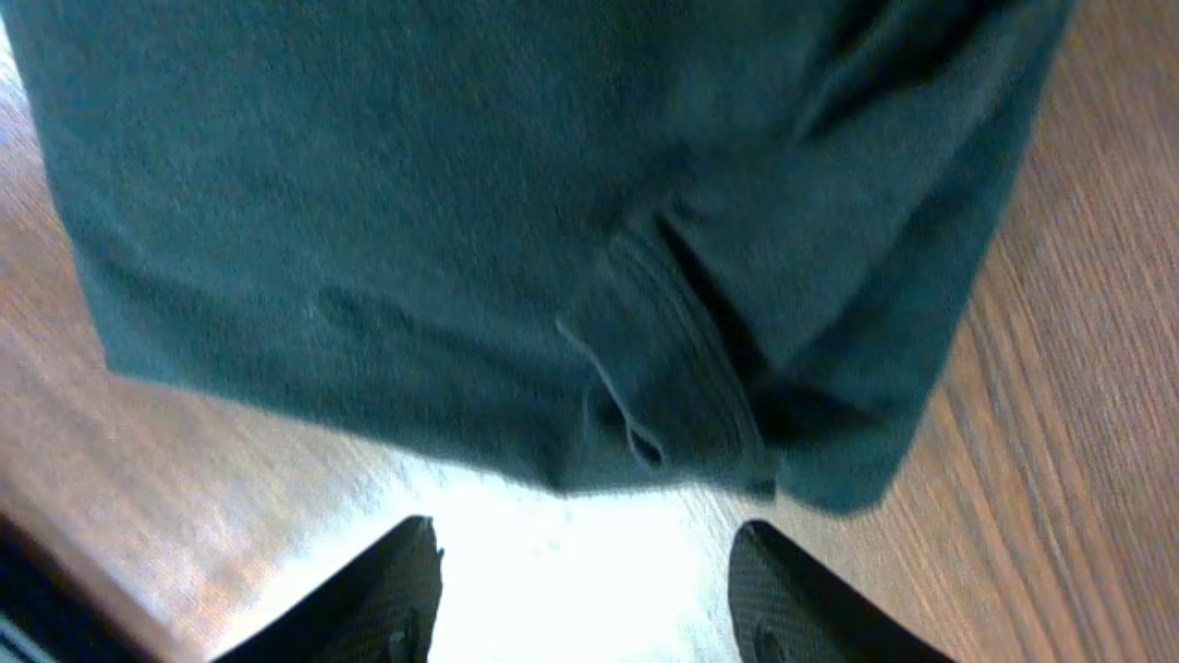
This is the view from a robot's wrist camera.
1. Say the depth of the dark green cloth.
0.171 meters
